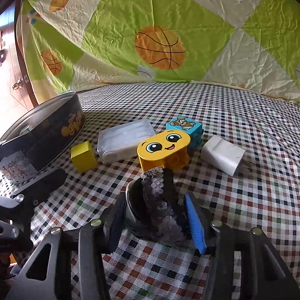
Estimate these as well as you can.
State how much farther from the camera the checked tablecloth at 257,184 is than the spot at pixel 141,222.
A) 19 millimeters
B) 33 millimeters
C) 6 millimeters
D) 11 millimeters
B)
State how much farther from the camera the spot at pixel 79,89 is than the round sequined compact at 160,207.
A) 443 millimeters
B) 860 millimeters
A)
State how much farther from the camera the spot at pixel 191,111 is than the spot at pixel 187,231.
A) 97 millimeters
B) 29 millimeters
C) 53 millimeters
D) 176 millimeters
D)
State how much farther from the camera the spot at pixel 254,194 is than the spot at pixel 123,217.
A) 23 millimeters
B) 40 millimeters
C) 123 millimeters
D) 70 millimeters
A)
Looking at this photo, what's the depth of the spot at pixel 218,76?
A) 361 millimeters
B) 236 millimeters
A)
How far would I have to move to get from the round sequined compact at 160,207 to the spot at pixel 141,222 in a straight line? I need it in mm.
18 millimeters.
